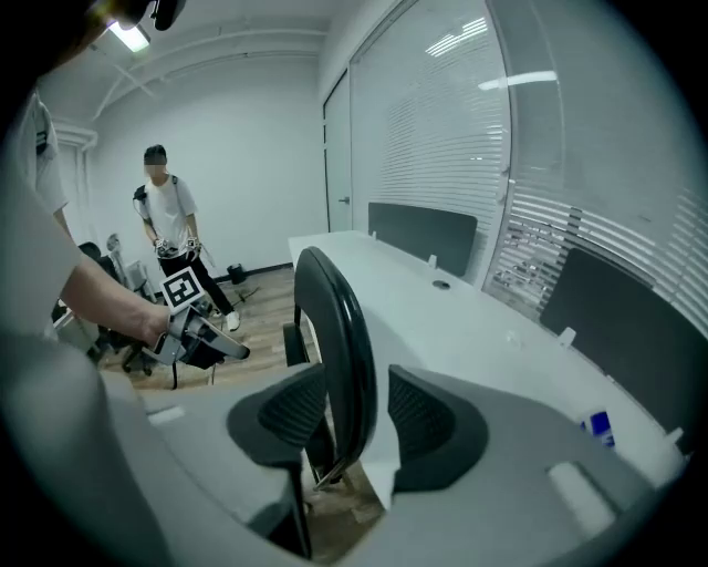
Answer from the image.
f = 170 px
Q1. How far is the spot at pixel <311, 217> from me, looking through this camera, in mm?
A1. 2372

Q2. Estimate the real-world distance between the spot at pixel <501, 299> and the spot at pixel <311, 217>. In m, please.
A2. 2.482

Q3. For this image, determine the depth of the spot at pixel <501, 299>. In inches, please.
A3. 18.0

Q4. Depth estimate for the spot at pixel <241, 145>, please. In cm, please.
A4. 156.3

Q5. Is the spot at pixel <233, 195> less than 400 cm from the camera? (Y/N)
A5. Y

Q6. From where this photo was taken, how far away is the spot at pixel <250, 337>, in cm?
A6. 131.5

